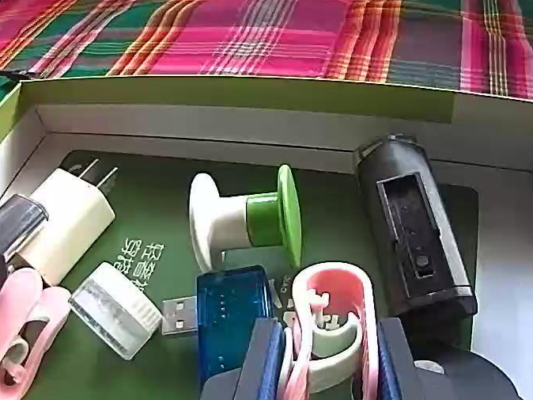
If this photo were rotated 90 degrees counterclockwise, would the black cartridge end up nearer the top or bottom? Top.
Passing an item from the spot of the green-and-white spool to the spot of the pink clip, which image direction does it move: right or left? Right.
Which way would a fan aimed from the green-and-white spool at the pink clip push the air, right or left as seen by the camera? Right.
